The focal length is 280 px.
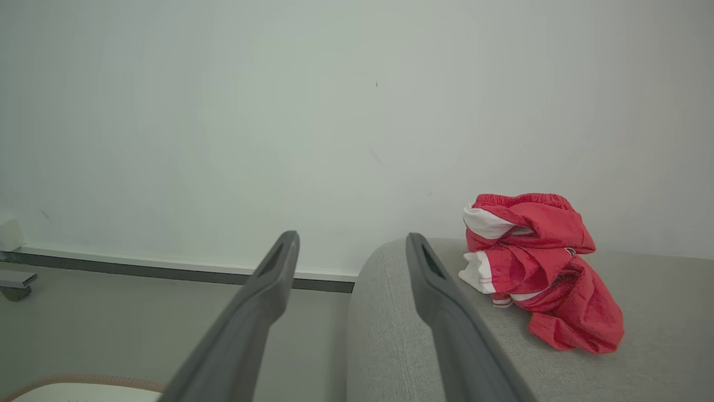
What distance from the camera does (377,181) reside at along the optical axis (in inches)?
27.45

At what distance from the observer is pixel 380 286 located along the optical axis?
409 millimetres

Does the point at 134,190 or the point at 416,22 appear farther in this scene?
the point at 134,190

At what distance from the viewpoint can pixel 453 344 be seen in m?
0.068

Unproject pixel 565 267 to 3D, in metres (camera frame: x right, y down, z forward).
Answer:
(0.222, 0.049, 0.278)

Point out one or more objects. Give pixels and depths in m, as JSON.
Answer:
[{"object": "whole clothing", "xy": [536, 268], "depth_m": 0.273}]

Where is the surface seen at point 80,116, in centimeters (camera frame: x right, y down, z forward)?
(-65.0, -24.7, 60.7)

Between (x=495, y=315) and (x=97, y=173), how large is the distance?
92.3 cm

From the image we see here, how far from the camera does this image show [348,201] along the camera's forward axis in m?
0.719

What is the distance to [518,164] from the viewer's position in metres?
0.684

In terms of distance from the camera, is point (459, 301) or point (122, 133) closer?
point (459, 301)

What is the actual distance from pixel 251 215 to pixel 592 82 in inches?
35.15

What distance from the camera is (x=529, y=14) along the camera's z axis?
542mm

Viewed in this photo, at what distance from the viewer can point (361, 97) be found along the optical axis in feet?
2.007

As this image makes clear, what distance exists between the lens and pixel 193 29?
0.546 metres

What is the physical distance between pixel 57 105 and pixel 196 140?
0.334 metres

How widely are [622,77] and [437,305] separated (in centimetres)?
87.0

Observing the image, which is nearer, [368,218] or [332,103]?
[332,103]
